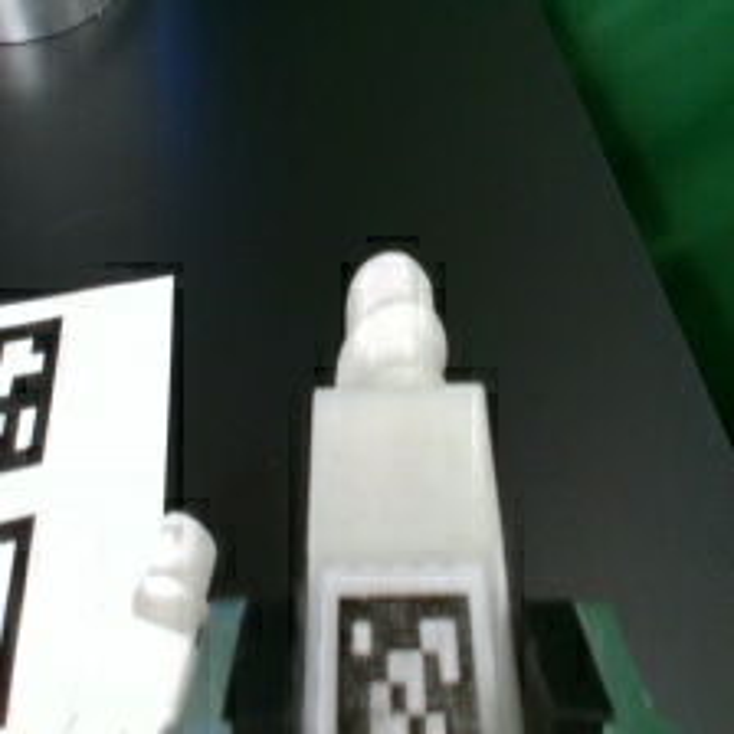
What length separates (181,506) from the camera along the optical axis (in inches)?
8.20

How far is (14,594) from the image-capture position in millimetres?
189

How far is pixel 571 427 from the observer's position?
23.3cm

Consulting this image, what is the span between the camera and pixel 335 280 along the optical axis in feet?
0.86

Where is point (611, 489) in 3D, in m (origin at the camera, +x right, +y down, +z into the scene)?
(0.102, 0.031, 0.221)

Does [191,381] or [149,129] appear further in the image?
[149,129]

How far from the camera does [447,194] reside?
11.45 inches

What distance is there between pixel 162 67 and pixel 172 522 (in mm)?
211

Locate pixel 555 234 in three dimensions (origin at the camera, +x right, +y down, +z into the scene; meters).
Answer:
(0.100, -0.039, 0.282)

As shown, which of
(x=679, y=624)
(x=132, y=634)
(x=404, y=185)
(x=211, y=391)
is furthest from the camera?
(x=404, y=185)

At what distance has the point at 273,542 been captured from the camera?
204 mm

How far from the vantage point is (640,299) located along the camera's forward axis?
26.6cm

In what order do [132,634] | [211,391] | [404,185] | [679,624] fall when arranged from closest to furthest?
[132,634] → [679,624] → [211,391] → [404,185]

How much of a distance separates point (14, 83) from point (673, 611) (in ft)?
1.25

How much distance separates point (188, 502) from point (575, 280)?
19.7 centimetres

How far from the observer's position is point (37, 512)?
202 mm

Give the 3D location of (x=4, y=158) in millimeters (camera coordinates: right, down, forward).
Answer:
(-204, -63, 287)

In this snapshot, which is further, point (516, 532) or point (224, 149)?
point (224, 149)

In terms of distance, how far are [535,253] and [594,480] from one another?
8.1 centimetres

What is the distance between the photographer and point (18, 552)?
0.20m

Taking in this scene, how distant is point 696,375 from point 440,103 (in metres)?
0.17

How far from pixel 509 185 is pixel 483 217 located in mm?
24

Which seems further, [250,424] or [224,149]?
[224,149]
